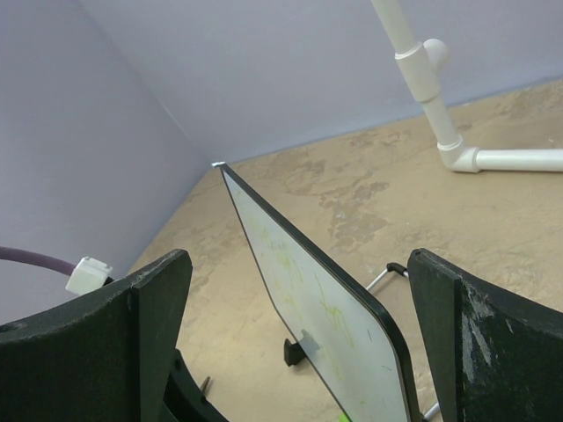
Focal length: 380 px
| point (73, 174) observed depth | 846 mm. |
| greater camera distance (point (18, 105), point (449, 204)) | Point (18, 105). |
| point (43, 157) depth estimate | 807 mm. |
| sensor-to-point (196, 54) distance | 859 mm. |
| depth at point (195, 254) | 765 mm. |
| camera-to-point (303, 130) distance | 878 mm. |
